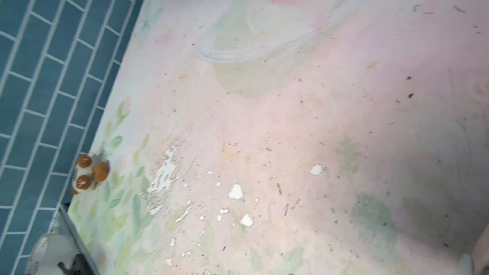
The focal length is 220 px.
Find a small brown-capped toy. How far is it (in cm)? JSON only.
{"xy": [91, 174], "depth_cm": 46.8}
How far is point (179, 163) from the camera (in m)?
0.34
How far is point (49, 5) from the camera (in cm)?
47.0
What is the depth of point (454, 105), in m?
0.17
